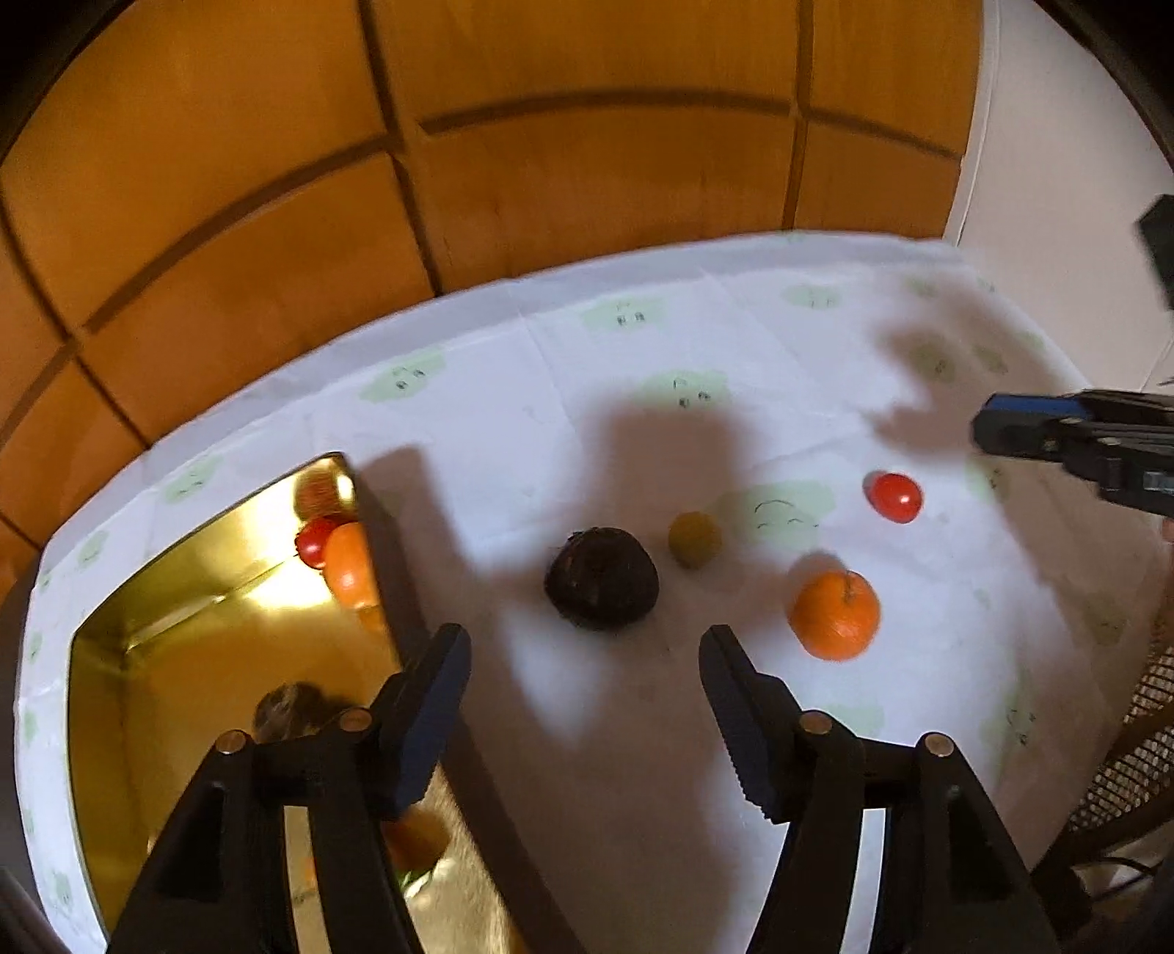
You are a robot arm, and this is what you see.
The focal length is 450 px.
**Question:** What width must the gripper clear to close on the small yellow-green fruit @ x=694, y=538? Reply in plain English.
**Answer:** That'd be about 2.6 cm.

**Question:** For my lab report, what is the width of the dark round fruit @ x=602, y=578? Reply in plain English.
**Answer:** I'd say 4.4 cm.

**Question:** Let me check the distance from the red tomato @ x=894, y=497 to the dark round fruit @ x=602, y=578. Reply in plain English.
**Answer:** I get 16.4 cm.

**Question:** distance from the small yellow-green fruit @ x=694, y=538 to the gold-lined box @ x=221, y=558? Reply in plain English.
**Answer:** roughly 25.0 cm

